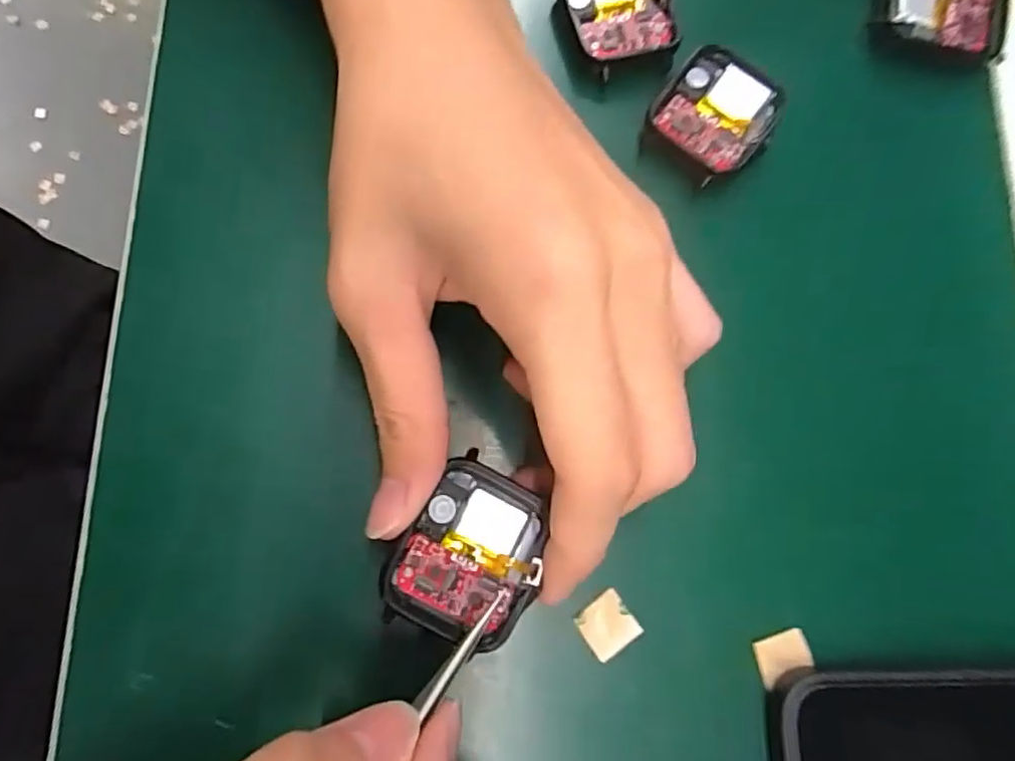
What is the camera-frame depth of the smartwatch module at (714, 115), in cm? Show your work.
Edges: (758, 70), (682, 157)
Actual span across the line of sight ≈ 3.9 cm
Apparent span = √((758 − 682)² + (157 − 70)²) = 116 px
Focal length ≈ 630 px
Depth = focal length × actual span ÷ apparent span = 630 × 3.9 ÷ 116 = 21.2 cm
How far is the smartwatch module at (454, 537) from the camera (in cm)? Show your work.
Edges: (521, 485), (426, 631)
Actual span across the line of sight ≈ 4.6 cm
Apparent span = √((521 − 426)² + (631 − 485)²) = 174 px
Depth = focal length × actual span ÷ apparent span = 630 × 4.6 ÷ 174 = 16.7 cm
